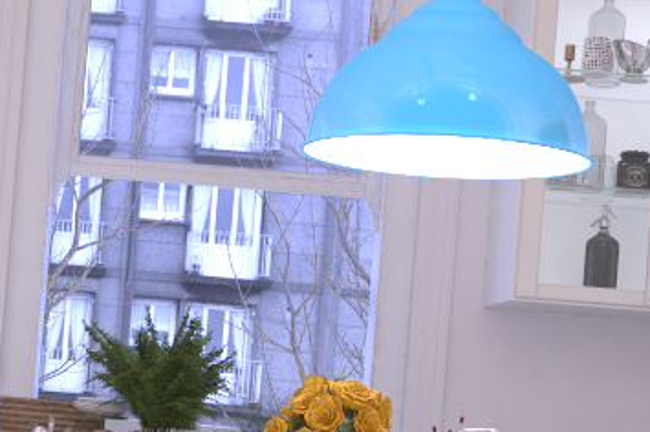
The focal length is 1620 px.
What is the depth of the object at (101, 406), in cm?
451.7
